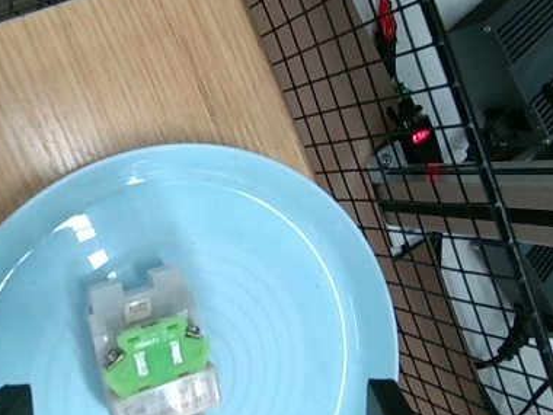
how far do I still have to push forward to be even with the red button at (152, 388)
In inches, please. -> 0.8
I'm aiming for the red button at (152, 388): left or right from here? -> left
